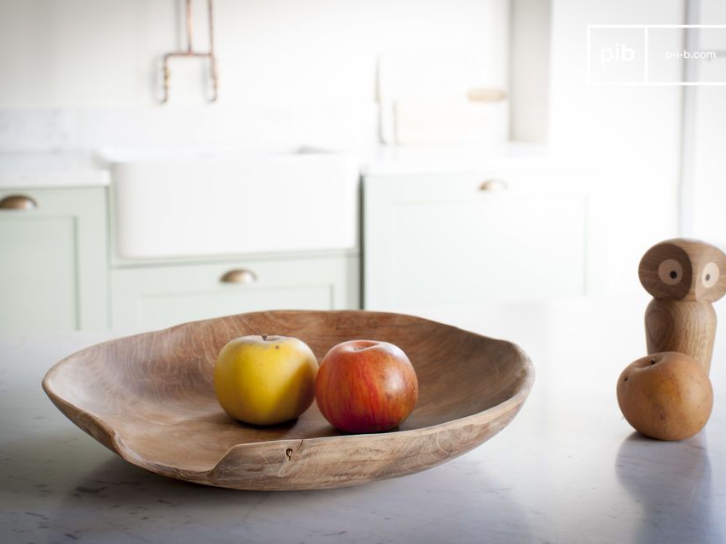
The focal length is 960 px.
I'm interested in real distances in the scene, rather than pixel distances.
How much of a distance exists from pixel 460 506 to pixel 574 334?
56cm

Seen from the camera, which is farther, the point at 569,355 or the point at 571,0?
the point at 571,0

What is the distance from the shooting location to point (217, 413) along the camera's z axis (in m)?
0.89

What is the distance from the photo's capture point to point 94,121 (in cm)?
308

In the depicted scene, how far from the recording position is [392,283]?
2761mm

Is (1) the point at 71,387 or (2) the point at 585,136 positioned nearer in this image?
(1) the point at 71,387

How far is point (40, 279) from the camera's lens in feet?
8.24

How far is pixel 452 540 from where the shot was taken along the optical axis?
65 cm

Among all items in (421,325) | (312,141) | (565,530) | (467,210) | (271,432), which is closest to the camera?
(565,530)

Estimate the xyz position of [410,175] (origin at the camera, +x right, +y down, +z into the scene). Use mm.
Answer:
(135, -274, 2727)

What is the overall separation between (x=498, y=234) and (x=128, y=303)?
1.08 meters

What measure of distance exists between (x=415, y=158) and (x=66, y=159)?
1.02m

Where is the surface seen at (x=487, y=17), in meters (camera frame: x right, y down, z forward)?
(0.44, -0.91, 3.45)

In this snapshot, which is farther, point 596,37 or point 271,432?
point 596,37

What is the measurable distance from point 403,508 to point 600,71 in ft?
9.19

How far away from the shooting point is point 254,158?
259 centimetres

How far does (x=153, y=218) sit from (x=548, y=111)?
1.43 metres

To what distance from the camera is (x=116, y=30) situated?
308 centimetres

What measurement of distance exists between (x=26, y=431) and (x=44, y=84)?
2394 millimetres

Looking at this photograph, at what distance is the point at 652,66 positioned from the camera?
3364 millimetres

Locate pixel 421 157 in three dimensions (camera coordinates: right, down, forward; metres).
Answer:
(0.17, -0.34, 2.84)

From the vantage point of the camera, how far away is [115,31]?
10.1ft

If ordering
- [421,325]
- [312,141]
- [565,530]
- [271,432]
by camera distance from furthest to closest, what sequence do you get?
1. [312,141]
2. [421,325]
3. [271,432]
4. [565,530]
